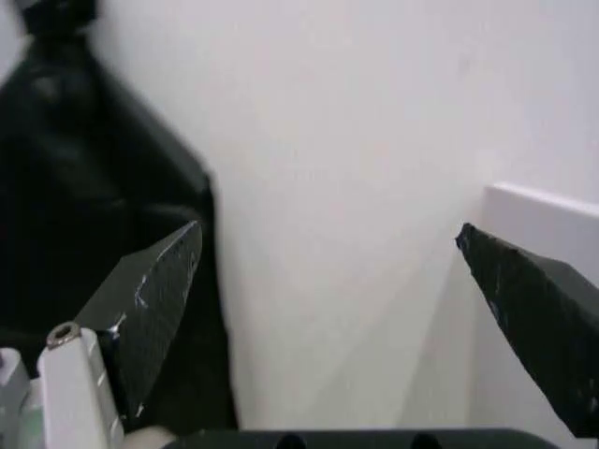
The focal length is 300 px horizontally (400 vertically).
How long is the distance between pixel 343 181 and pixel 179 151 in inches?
7.57

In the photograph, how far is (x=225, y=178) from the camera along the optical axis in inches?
14.16

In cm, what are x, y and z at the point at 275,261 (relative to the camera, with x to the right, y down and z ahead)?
(-2.5, 3.1, 38.7)

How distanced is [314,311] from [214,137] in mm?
208

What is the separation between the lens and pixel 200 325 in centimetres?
32.7

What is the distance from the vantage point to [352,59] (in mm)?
353

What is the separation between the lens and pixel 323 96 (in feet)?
1.169

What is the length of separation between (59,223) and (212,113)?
0.603 feet

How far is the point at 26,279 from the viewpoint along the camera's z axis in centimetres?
32.3

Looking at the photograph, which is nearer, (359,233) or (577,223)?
(577,223)

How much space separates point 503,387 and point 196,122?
0.463 metres

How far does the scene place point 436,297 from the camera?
429 millimetres

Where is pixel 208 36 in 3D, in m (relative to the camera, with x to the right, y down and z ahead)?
(-0.095, -0.156, 0.328)

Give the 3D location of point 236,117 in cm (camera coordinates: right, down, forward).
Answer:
(-6.8, -9.5, 34.8)

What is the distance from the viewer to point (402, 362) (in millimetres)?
442

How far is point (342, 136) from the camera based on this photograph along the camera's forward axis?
14.49 inches

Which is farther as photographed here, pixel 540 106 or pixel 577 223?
pixel 540 106

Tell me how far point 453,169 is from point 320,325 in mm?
233

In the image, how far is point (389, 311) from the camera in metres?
0.424

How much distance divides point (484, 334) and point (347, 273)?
21.2 cm

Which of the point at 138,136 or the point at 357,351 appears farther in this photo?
the point at 357,351
